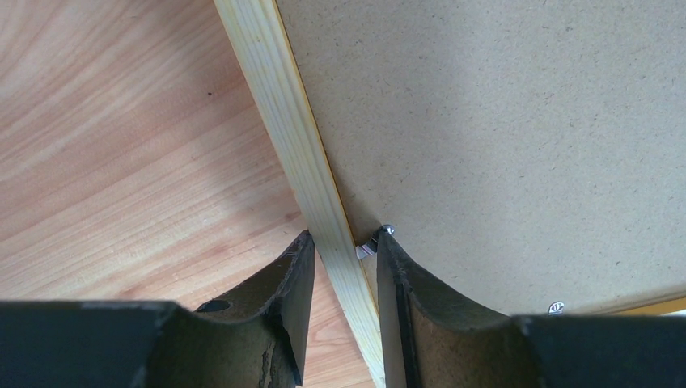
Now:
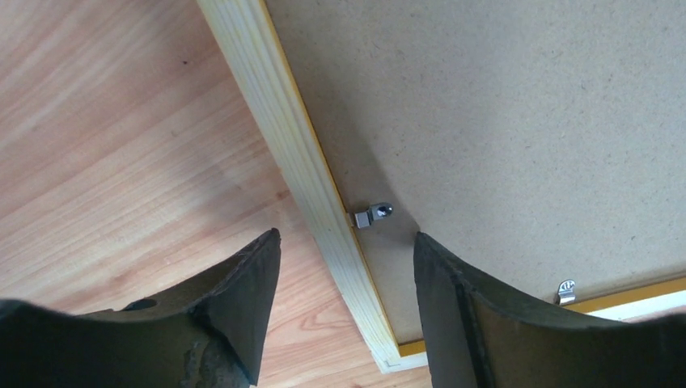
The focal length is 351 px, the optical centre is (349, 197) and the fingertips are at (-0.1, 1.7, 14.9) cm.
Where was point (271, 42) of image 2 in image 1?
[292, 76]
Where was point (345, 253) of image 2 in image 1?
[349, 271]
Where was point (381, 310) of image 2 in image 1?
[379, 327]
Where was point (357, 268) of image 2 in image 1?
[359, 286]
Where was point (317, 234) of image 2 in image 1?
[324, 253]
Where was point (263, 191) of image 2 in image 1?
[273, 212]
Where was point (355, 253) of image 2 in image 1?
[358, 271]
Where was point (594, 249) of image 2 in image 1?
[582, 273]
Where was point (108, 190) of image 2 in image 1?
[126, 208]
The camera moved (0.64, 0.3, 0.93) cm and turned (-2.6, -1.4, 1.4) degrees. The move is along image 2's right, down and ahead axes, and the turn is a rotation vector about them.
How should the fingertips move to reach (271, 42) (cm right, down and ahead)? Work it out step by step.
In image 1: (292, 76)
Lens distortion: small
Without the rotation = (292, 76) rotated by (2.6, 1.4, -1.4) degrees = (297, 60)
Disparity in x = 297 − 271 = 26 px
Pixels from centre = 297 − 349 = -52 px
Depth = (focal length × move right − pixels from centre × move ahead) / disparity = (351 × 0.64 − (-52) × 0.93) / 26 = (224.64 − (-48.36)) / 26 = 273 / 26 = 10.5 cm
Right of the camera = (x − centre x) × depth / focal length = (271 − 349) × 10.5 / 351 = -2.3 cm
Down from the camera = (y − centre y) × depth / focal length = (42 − 197) × 10.5 / 351 = -4.6 cm
From the fingertips = (right, down, depth) − fingertips = (-2.3, -4.6, 10.5) − (-0.1, 1.7, 14.9) = (-2.2, -6.3, -4.4) cm
Between the fingers? no
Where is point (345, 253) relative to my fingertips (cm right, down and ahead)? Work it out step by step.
In image 1: (349, 271)
Lens distortion: small
Without the rotation = (349, 271) rotated by (2.6, 1.4, -1.4) degrees = (359, 254)
Disparity in x = 359 − 345 = 14 px
Pixels from centre = 359 − 349 = 10 px
Depth = (focal length × move right − pixels from centre × move ahead) / disparity = (351 × 0.64 − 10 × 0.93) / 14 = (224.64 − 9.3) / 14 = 215.34 / 14 = 15.4 cm
Right of the camera = (x − centre x) × depth / focal length = (345 − 349) × 15.4 / 351 = -0.2 cm
Down from the camera = (y − centre y) × depth / focal length = (253 − 197) × 15.4 / 351 = 2.5 cm
From the fingertips = (right, down, depth) − fingertips = (-0.2, 2.5, 15.4) − (-0.1, 1.7, 14.9) = (-0.1, 0.8, 0.5) cm
Between the fingers? yes
